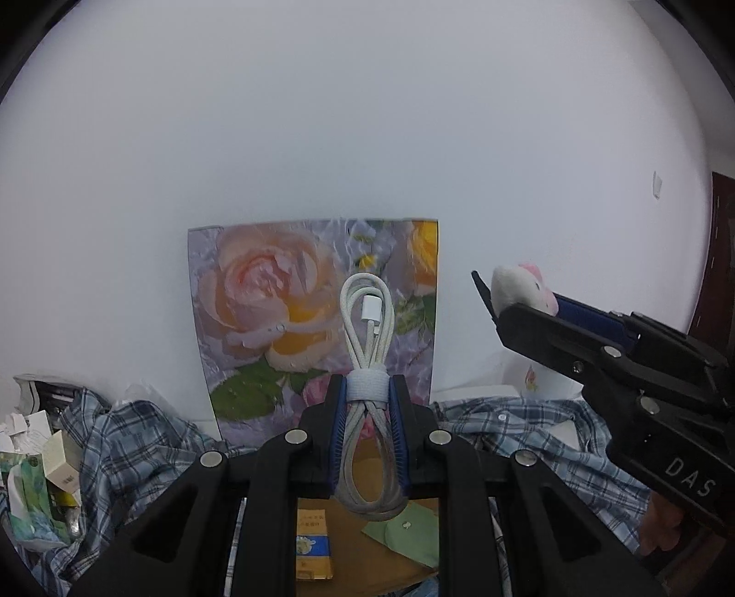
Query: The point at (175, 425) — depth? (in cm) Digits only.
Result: 31.0
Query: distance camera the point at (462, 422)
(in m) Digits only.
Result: 0.369
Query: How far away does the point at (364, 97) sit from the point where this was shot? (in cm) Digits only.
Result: 27.0
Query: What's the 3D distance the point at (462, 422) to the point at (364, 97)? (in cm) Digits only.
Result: 45.3
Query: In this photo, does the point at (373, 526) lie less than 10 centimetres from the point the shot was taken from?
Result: no
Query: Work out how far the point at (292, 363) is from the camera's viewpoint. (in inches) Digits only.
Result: 12.7
